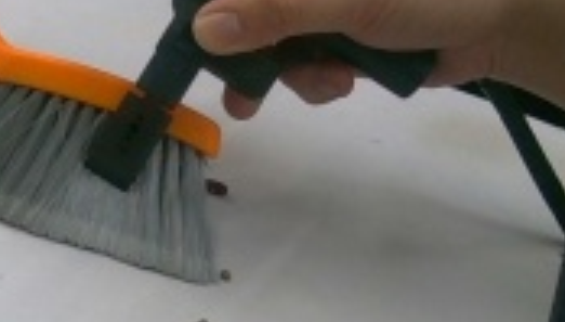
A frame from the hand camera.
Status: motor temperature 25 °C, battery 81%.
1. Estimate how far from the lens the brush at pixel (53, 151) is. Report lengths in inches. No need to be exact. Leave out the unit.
12
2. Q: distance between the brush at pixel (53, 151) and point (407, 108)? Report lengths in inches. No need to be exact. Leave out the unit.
12
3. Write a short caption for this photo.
Hand and brush over a pale surface
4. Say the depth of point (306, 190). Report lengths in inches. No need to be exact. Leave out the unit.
16
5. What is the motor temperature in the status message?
25 °C
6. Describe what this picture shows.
A hand holds a dark green handle or tool against an orange brush with grey bristles, above a pale surface with a few small dark bits on it.
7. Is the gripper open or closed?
It's hard to tell, because the gripper's jaws can't be made out clearly in this view.
